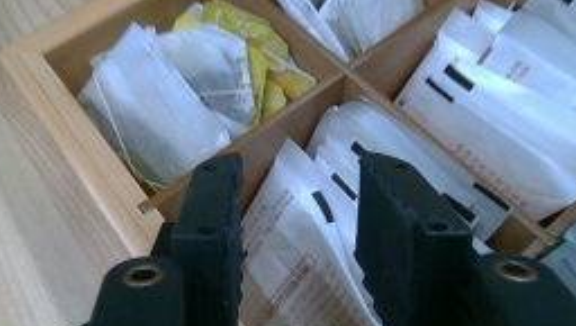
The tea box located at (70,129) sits 13.7 centimeters from the camera.
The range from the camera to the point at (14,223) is 20.2 centimeters.
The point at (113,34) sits 16.2 centimeters from the camera.
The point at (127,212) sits 12.4 centimeters from the camera.
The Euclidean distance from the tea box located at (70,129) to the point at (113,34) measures 4.2 centimeters.
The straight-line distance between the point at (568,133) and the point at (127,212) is 11.9 centimeters.
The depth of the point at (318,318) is 13.7 centimeters.
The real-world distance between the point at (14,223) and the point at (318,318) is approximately 14.2 centimeters.
